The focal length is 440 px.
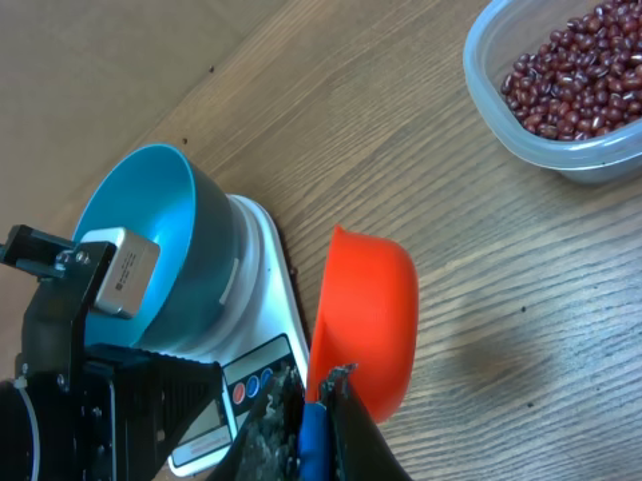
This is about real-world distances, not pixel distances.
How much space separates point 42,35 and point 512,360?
21.27 inches

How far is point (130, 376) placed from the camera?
19.6cm

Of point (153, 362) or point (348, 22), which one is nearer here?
point (153, 362)

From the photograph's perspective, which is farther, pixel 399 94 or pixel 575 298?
pixel 399 94

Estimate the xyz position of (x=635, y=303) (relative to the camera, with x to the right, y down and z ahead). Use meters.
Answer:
(0.160, 0.032, 0.218)

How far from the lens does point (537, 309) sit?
244 mm

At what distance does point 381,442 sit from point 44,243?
0.21 m

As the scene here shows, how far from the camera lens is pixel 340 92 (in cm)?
38.9

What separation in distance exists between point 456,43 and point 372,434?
336 mm

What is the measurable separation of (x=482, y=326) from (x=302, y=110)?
0.846 ft

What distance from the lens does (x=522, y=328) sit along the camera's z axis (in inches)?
9.66

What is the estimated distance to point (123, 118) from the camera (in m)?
0.57

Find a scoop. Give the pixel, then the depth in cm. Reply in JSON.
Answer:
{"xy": [369, 314], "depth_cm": 12.1}

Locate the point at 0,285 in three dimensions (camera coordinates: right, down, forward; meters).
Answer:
(-0.529, 0.074, 0.714)

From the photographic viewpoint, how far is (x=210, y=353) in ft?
1.14

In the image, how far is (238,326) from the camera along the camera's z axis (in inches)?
13.29

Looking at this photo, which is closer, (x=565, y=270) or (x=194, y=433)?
(x=565, y=270)

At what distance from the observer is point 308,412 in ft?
0.24
